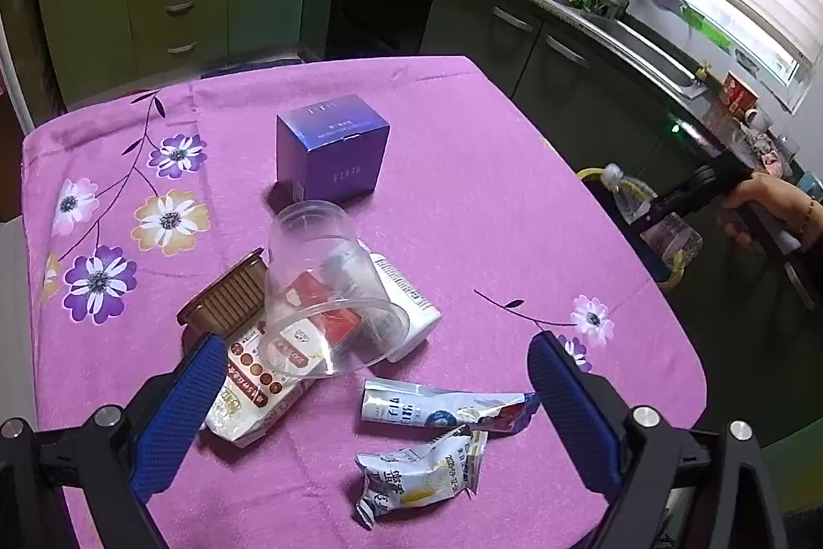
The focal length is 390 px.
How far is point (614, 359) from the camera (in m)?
0.288
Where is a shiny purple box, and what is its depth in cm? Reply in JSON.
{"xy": [329, 144], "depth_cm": 28.2}
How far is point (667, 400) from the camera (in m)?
0.266
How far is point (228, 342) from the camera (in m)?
0.215
